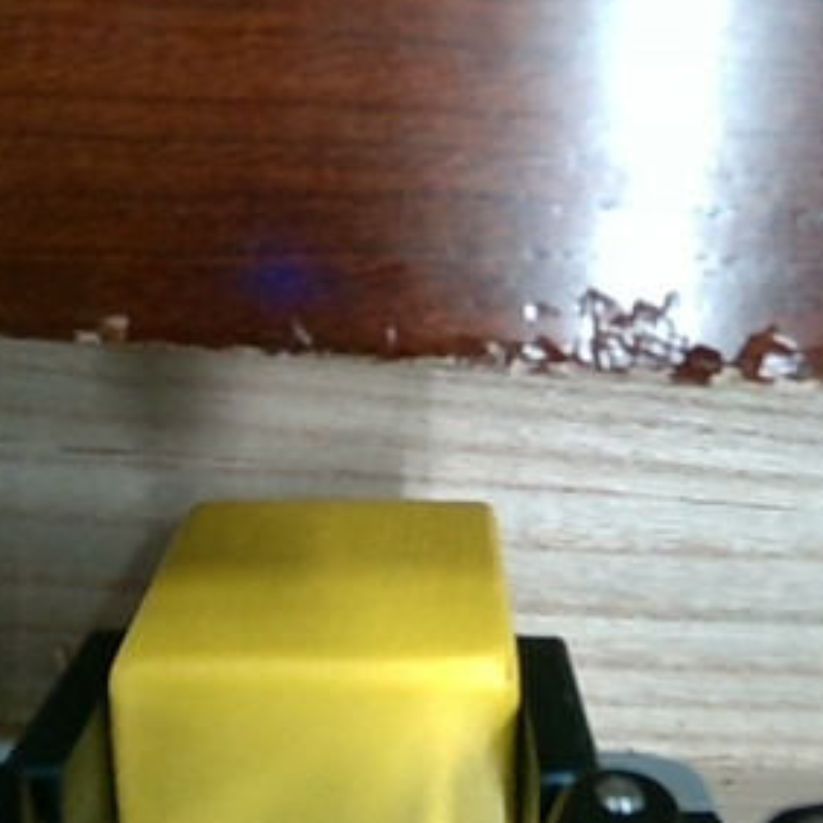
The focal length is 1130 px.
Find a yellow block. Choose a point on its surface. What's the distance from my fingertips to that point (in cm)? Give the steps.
Where the fingertips would meet: at (332, 698), depth ≈ 16.4 cm
Yellow block: at (310, 751), depth ≈ 13.3 cm
Forward = object depth - fingertip depth = 13.3 - 16.4 = -3.1 cm
Right of the fingertips ≈ -0.1 cm
Down from the fingertips ≈ -0.5 cm
Straight-line distance = √(forward² + right² + down²) = √((-3.1)² + (-0.1)² + (-0.5)²) = 3.1 cm
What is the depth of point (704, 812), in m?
0.125
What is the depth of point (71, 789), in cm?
12.3
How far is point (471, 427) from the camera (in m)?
0.219
